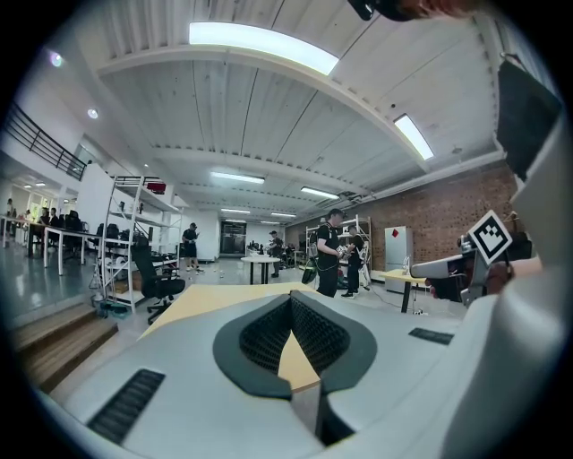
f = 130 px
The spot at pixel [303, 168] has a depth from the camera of 113in.
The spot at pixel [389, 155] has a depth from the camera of 82in.
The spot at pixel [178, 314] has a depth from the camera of 19in.
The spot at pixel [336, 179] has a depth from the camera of 128in.
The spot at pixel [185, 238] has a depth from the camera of 153in.
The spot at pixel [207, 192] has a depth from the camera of 153in.
